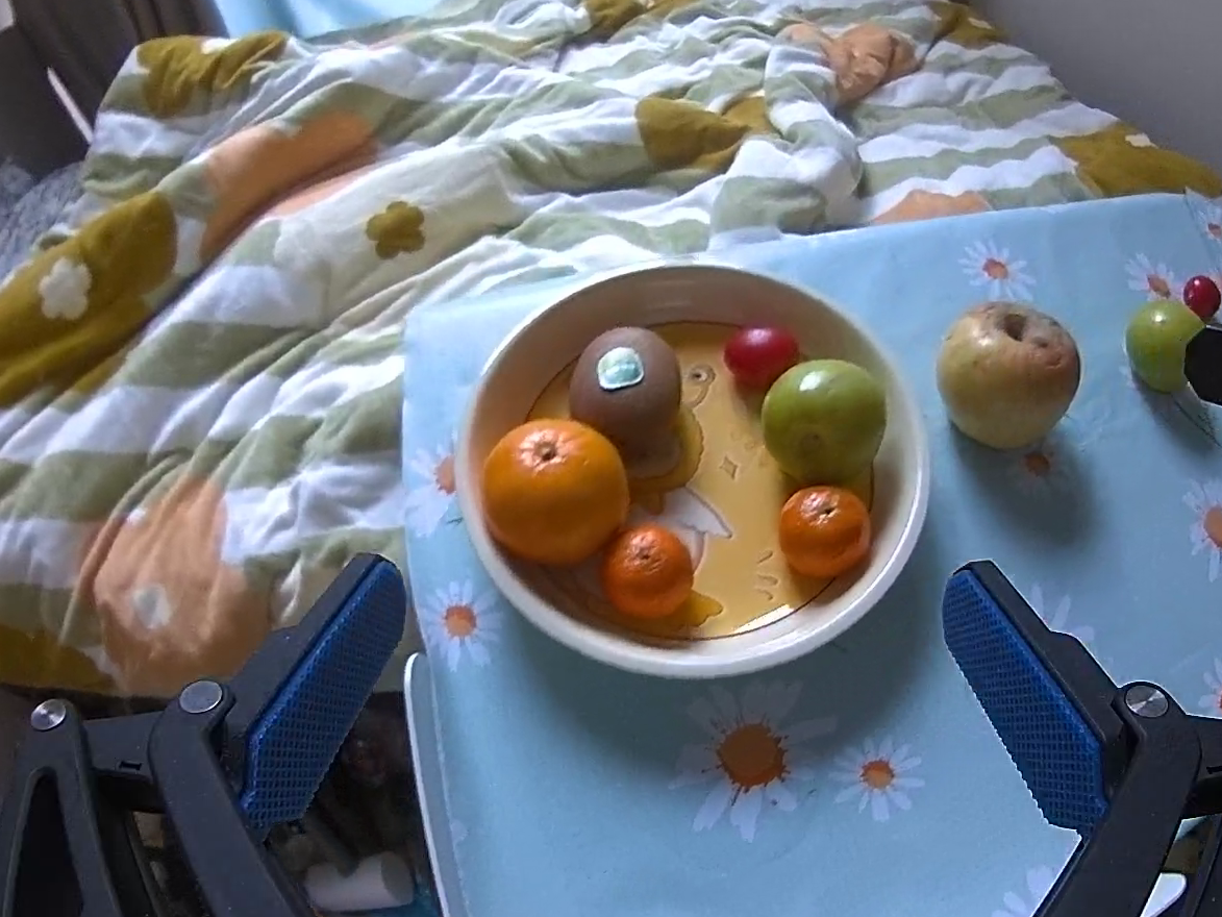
(1) Which item is bigger in physical size, the orange at x=556, y=486 or the white bowl at x=701, y=302?
A: the white bowl
B: the orange
Solution: A: the white bowl
(2) Pretend the robot grabs the orange at x=556, y=486 and brings it to the green apple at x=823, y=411. Does the gripper carry it left or right in the frame?
A: right
B: left
Solution: A: right
(3) From the viewpoint of the camera, is the small red fruit at x=759, y=354 to the right or left of the orange at x=556, y=486?
A: left
B: right
Solution: B: right
(4) Down or up in the picture: which way must the orange at x=556, y=486 go to end up at the white bowl at x=701, y=302?
A: down
B: up
Solution: B: up
